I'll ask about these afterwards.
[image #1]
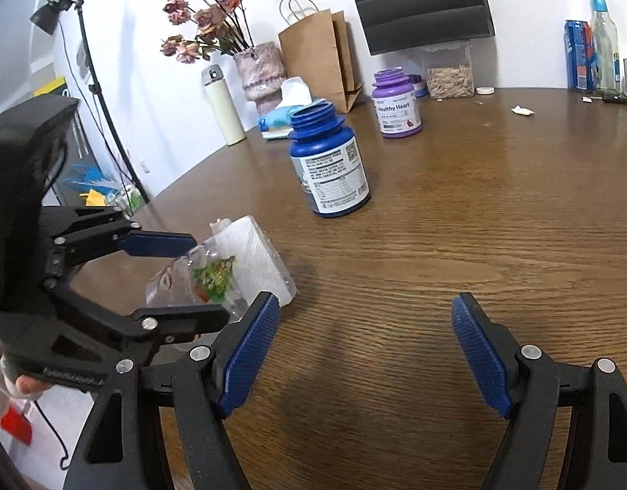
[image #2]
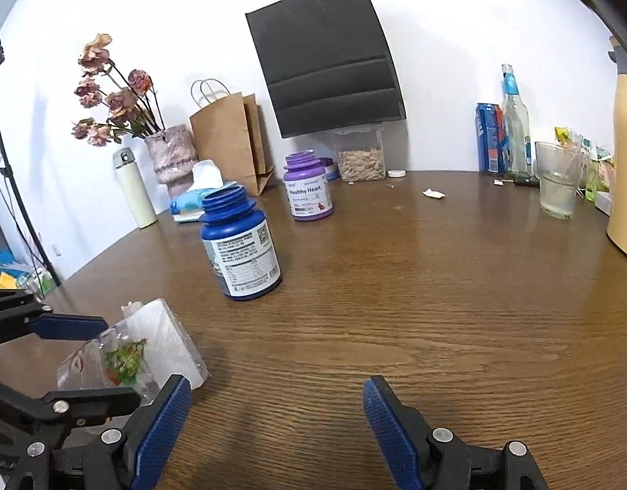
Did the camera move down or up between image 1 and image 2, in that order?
Up

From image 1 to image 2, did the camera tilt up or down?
Up

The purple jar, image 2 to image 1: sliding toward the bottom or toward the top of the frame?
Toward the top

